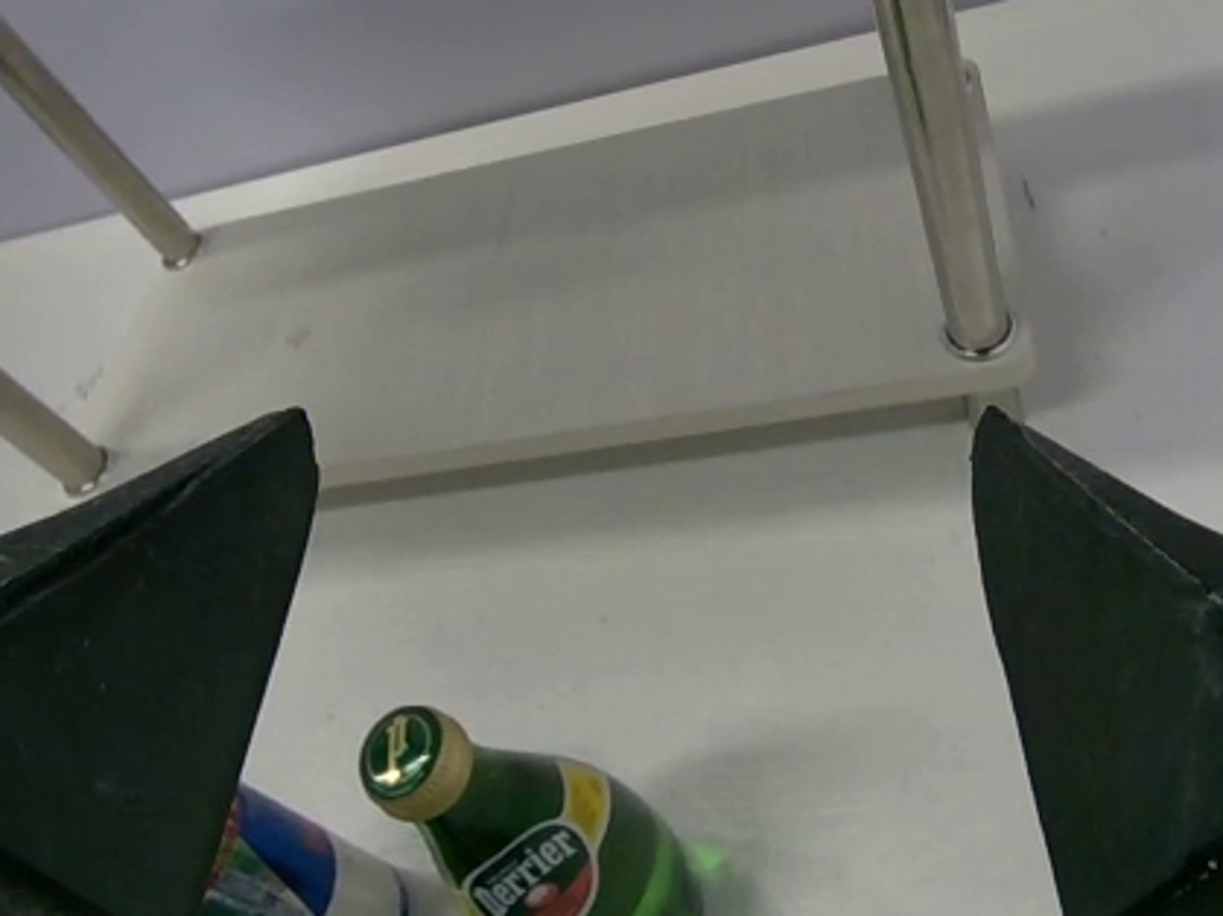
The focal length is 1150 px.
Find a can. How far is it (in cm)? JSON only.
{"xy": [299, 908], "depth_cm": 39.5}
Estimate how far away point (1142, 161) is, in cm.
59.4
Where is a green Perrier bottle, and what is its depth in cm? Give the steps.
Pixel: (567, 876)
Edges: (465, 914), (605, 774)
Span in pixels = sqrt((605 - 465)^2 + (914 - 774)^2) = 198 px
Actual span: about 5.9 cm
Depth = focal length * actual span / span in pixels = 1150 * 5.9 / 198 = 34.3 cm
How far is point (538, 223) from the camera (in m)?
0.613
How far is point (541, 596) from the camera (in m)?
0.542
